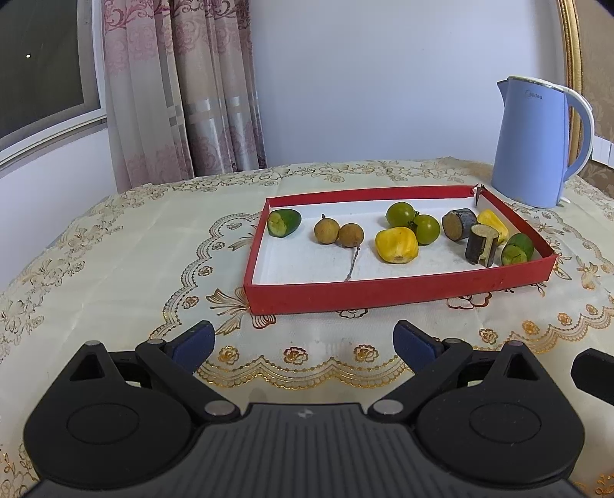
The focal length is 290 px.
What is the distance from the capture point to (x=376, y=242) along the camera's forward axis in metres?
0.301

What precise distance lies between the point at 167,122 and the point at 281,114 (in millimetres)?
597

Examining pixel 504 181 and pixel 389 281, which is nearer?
pixel 389 281

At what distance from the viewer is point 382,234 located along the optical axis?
0.296m

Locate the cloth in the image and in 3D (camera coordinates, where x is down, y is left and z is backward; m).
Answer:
[115, 268], at (0.019, 0.256, -0.327)

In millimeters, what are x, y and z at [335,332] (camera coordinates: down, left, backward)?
(63, -24, -224)

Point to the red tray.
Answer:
[384, 293]

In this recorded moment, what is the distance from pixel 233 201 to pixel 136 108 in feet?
1.785

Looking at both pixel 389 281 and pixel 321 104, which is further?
pixel 321 104

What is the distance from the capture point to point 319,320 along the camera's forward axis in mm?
237

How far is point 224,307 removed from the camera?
0.842 feet

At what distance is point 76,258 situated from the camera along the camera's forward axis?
36.3 centimetres

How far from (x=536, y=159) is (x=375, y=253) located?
368 millimetres

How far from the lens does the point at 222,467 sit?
0.132 ft

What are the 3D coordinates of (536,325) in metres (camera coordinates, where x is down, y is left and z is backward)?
(0.064, -0.211, -0.194)

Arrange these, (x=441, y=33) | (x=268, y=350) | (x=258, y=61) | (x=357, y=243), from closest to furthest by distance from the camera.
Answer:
(x=268, y=350), (x=357, y=243), (x=441, y=33), (x=258, y=61)

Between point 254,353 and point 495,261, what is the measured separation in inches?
10.54

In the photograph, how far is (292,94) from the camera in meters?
1.124

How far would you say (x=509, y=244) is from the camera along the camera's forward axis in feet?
0.812
